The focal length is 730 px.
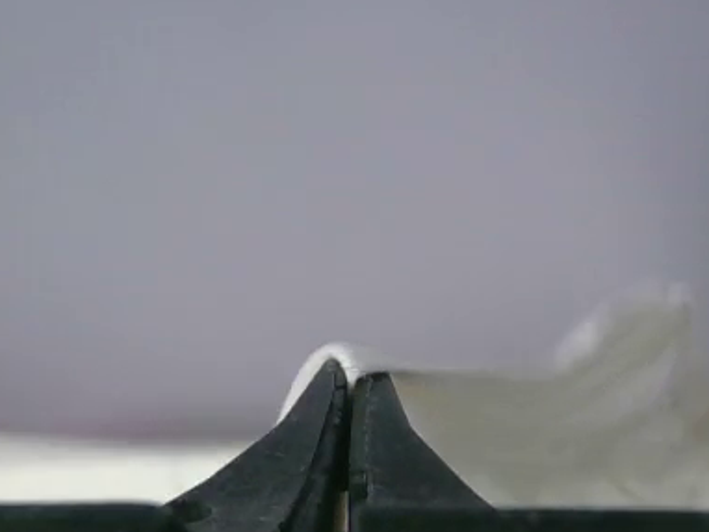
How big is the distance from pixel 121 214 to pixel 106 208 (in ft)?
0.033

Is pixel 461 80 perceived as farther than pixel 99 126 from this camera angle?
No

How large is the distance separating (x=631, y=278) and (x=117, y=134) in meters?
0.340

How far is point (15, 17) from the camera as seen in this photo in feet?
1.305

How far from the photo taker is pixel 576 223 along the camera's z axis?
452 mm

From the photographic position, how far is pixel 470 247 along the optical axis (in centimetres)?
47.6

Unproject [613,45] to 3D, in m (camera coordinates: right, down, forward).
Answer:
(0.130, -0.111, 0.365)

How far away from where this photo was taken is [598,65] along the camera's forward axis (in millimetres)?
374

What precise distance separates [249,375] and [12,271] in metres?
0.197

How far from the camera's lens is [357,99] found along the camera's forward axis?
0.405 meters

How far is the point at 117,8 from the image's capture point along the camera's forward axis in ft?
1.266

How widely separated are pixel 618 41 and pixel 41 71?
0.314 m

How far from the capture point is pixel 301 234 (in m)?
0.485

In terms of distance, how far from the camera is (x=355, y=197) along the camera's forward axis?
1.496 feet

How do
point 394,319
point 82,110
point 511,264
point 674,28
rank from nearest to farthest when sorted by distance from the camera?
point 674,28, point 82,110, point 511,264, point 394,319

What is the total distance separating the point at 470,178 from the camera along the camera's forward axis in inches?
17.12

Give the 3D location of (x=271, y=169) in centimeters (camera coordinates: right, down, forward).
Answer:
(-5.0, -5.8, 44.7)

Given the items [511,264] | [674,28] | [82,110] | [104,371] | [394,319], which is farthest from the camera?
[104,371]

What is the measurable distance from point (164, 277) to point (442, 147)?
230 mm

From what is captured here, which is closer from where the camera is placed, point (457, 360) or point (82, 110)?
point (82, 110)

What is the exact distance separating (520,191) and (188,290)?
25.0 cm

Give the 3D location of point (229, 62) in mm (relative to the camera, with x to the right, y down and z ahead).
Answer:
(-67, -110, 399)
